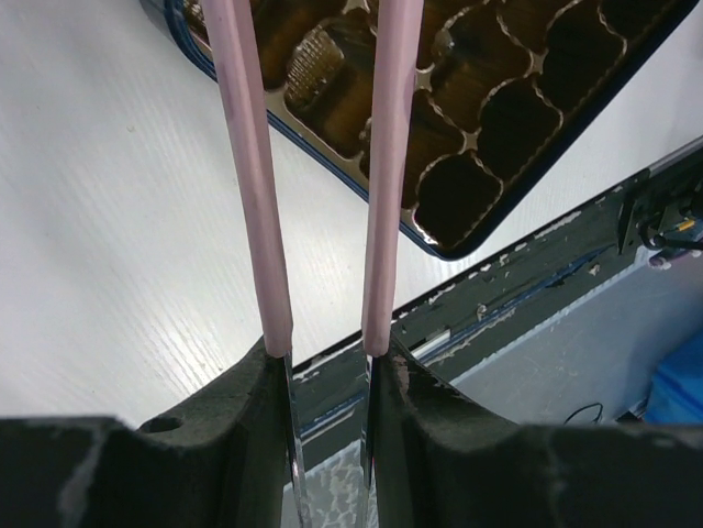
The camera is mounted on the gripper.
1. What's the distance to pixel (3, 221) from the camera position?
18.3 centimetres
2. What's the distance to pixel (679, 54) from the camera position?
33.6 centimetres
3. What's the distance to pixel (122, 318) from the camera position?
23.3 centimetres
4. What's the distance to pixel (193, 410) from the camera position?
7.8 centimetres
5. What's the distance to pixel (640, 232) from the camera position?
43.5 centimetres
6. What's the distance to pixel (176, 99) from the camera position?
19.0 centimetres
